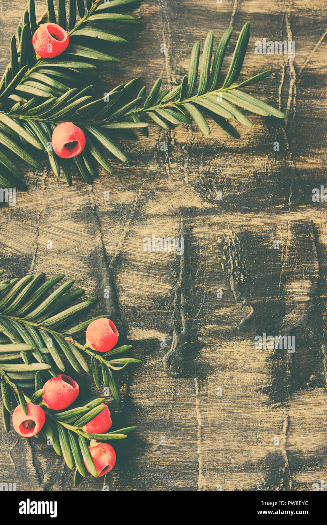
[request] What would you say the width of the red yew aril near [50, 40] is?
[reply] 0.010 metres
